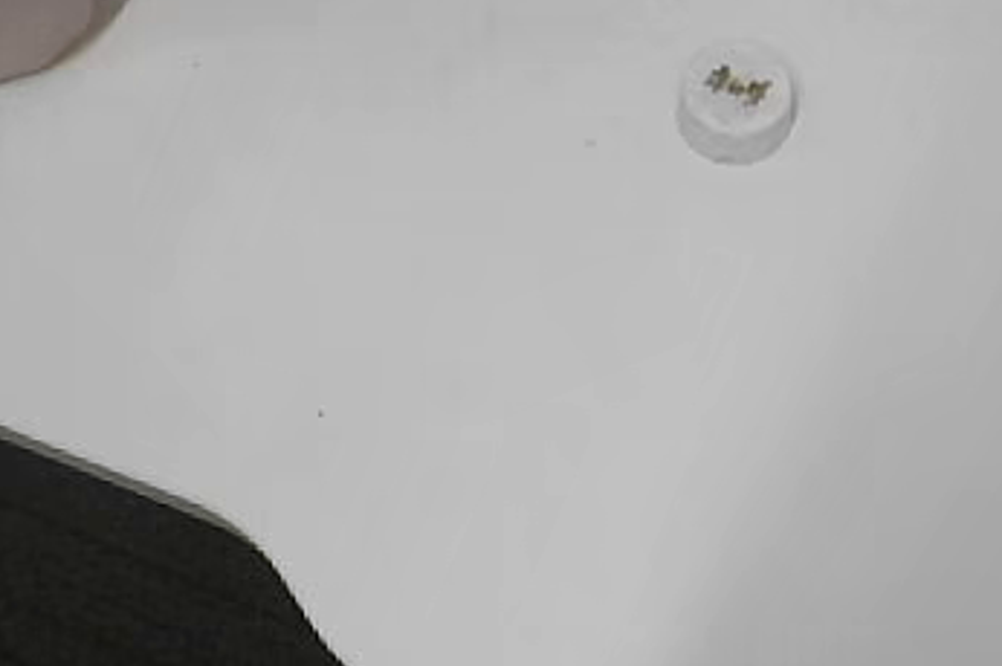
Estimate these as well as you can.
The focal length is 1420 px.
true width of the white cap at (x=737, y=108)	1 inch.
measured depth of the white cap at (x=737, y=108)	14 inches.
